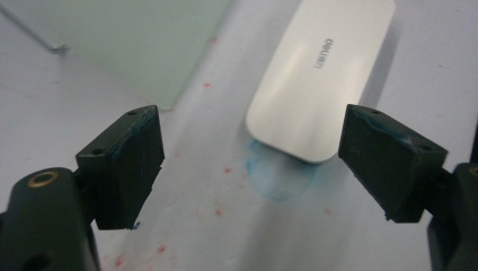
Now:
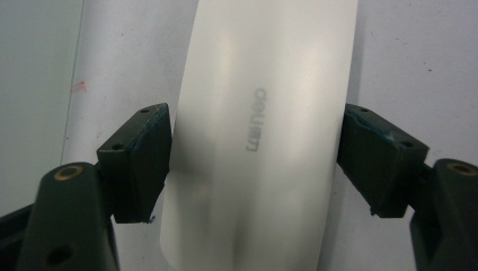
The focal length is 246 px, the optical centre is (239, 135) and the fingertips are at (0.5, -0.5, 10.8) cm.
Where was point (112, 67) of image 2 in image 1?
[236, 33]
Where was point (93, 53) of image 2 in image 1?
[227, 25]
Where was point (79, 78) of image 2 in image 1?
[214, 36]
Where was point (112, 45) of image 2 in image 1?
[239, 23]
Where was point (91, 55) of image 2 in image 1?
[226, 26]
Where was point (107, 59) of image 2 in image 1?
[234, 29]
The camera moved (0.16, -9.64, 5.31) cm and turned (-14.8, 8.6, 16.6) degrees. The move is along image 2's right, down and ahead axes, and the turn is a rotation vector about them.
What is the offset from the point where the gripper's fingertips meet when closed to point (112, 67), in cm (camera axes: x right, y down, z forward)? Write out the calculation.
In image 1: (236, 33)
Lens distortion: small
Corrected for the turn = (236, 33) rotated by (14.8, -8.6, -16.6) degrees = (150, -43)
Parallax in y = -43 − 67 = -110 px
Pixels from centre = -43 − 135 = -178 px
Depth = (focal length × move down − pixels from centre × move ahead) / parallax = (246 × (-9.64) − (-178) × 5.31) / (-110) = (-2371.44 − (-945.18)) / (-110) = -1426.26 / (-110) = 13.0 cm
Right of the camera = (x − centre x) × depth / focal length = (112 − 239) × 13.0 / 246 = -6.7 cm
Down from the camera = (y − centre y) × depth / focal length = (67 − 135) × 13.0 / 246 = -3.6 cm
From the fingertips = (right, down, depth) − fingertips = (-6.7, -3.6, 13.0) − (0.5, -0.5, 10.8) = (-7.2, -3.1, 2.2) cm
Would the fingertips close on that exact spot? no
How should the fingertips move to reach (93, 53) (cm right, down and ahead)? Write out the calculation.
In image 1: (227, 25)
Lens distortion: small
Corrected for the turn = (227, 25) rotated by (14.8, -8.6, -16.6) degrees = (136, -52)
Parallax in y = -52 − 53 = -105 px
Pixels from centre = -52 − 135 = -187 px
Depth = (focal length × move down − pixels from centre × move ahead) / parallax = (246 × (-9.64) − (-187) × 5.31) / (-105) = (-2371.44 − (-992.97)) / (-105) = -1378.47 / (-105) = 13.1 cm
Right of the camera = (x − centre x) × depth / focal length = (93 − 239) × 13.1 / 246 = -7.8 cm
Down from the camera = (y − centre y) × depth / focal length = (53 − 135) × 13.1 / 246 = -4.4 cm
From the fingertips = (right, down, depth) − fingertips = (-7.8, -4.4, 13.1) − (0.5, -0.5, 10.8) = (-8.3, -3.9, 2.3) cm
Would the fingertips close on that exact spot? no
